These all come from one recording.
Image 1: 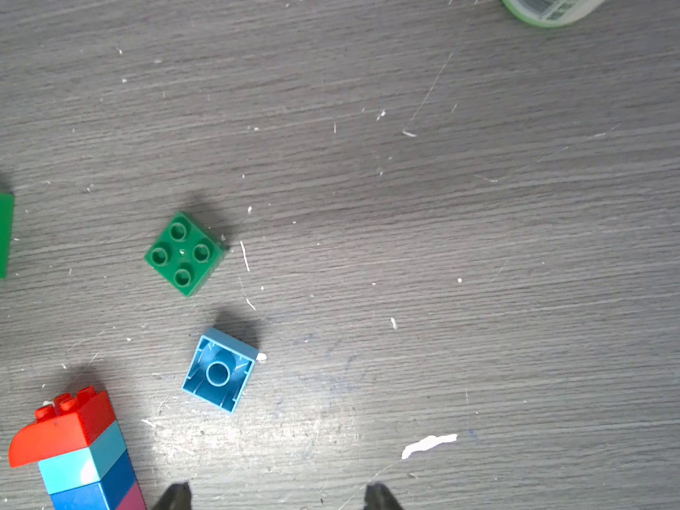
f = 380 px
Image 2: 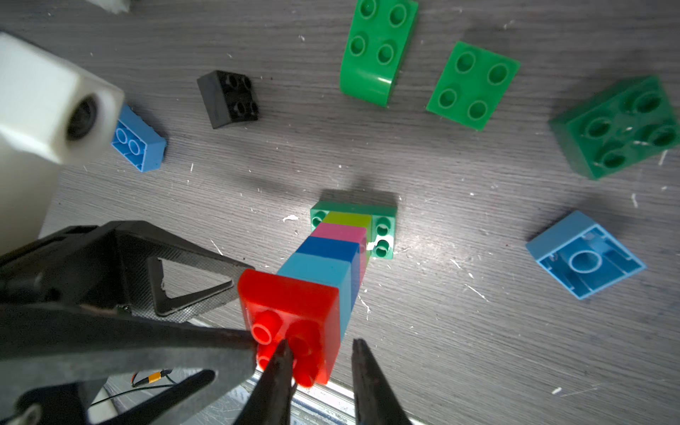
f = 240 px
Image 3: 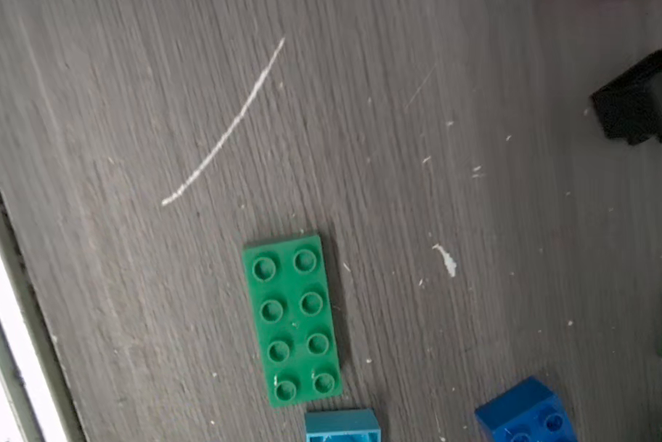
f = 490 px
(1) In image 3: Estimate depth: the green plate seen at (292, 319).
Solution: 0.197 m.
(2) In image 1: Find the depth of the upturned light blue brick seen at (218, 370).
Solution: 0.211 m.
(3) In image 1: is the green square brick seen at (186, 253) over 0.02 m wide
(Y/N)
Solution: Y.
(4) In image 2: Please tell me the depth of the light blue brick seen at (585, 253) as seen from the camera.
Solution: 0.133 m.
